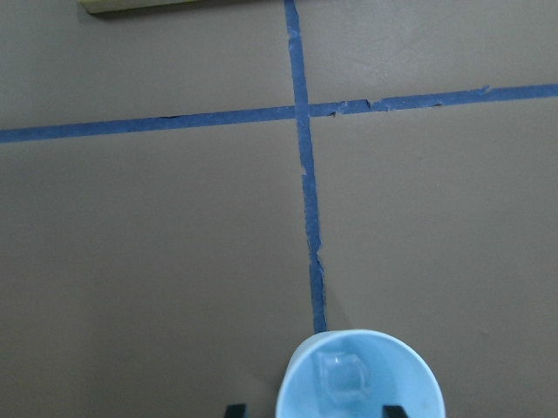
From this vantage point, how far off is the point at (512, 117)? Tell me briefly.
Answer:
About 28.7 cm.
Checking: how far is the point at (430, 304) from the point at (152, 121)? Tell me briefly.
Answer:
Estimated: 23.3 cm.
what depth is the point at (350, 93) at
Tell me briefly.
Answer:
Roughly 29.3 cm from the viewpoint.
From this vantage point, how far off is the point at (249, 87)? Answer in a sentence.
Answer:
I'd say 29.5 cm.
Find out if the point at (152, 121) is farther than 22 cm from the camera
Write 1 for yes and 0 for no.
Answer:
1
